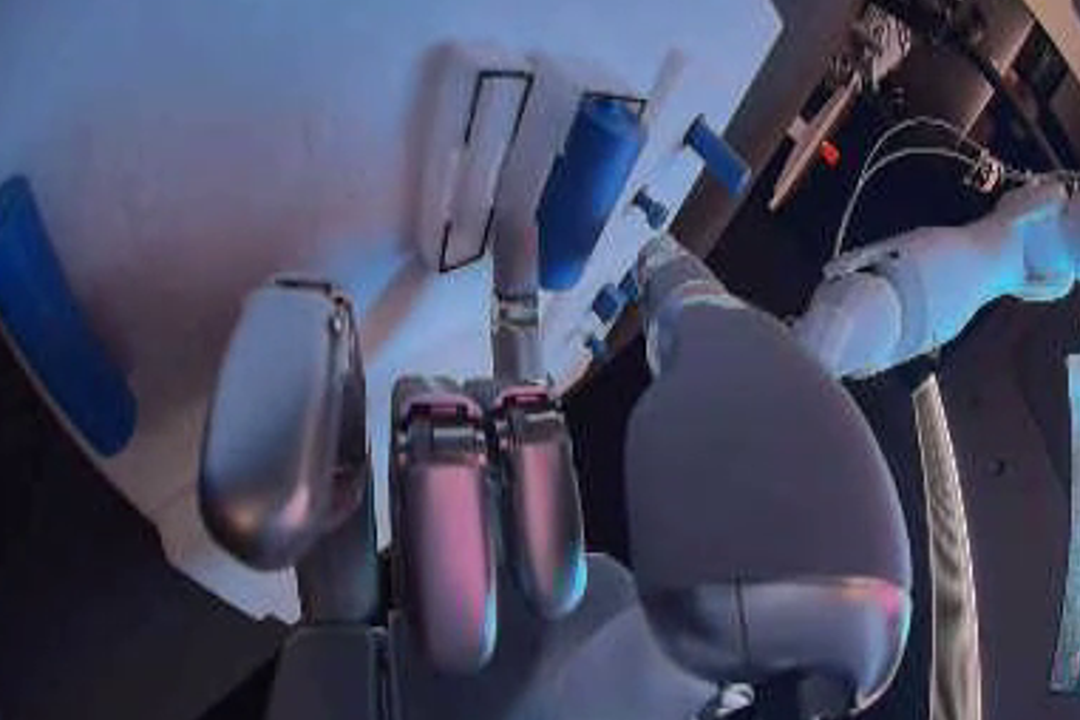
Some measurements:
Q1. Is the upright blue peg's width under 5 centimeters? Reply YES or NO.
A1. YES

